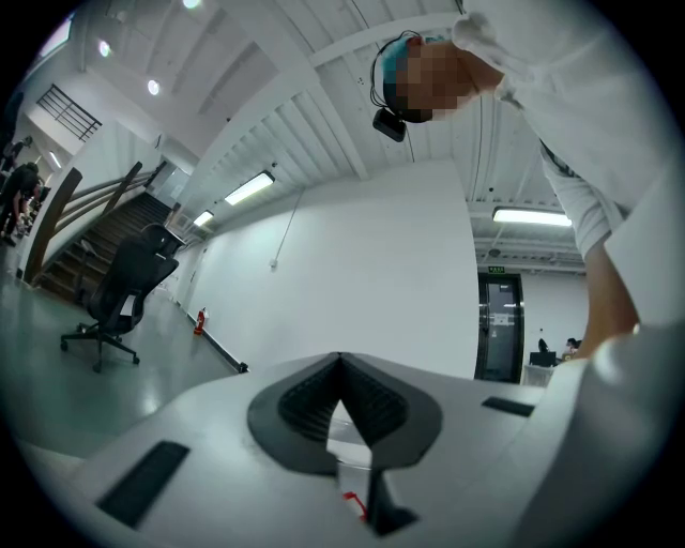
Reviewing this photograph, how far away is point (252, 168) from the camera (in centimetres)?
193.3

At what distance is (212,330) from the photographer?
2.039 m

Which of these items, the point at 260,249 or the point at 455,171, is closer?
the point at 455,171

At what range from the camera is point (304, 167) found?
1891 millimetres

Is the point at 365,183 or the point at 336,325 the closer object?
the point at 336,325

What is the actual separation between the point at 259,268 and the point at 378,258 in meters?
1.526

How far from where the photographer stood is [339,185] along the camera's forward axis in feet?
6.087

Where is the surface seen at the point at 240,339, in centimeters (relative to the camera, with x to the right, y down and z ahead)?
(-121.9, 77.3, 164.9)

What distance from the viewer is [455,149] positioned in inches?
47.99

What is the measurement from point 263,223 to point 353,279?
193.8cm

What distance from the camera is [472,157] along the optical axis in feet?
4.022

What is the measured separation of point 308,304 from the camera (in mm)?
1394

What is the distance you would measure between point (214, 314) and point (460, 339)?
3.080 m

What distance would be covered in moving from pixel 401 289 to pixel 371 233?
0.565m

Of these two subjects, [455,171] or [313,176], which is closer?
[455,171]

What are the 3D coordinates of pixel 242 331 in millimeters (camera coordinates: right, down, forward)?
(-1198, 673, 1682)

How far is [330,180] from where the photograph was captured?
2.012 meters

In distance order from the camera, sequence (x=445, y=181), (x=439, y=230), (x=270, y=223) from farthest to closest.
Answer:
1. (x=270, y=223)
2. (x=445, y=181)
3. (x=439, y=230)

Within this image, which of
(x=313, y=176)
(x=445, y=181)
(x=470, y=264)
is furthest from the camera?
(x=313, y=176)

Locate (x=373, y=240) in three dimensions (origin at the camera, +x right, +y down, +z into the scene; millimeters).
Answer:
(252, -294, 1350)

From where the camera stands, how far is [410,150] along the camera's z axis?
1.389 metres

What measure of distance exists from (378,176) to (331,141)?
2.196 ft

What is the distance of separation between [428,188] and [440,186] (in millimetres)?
112
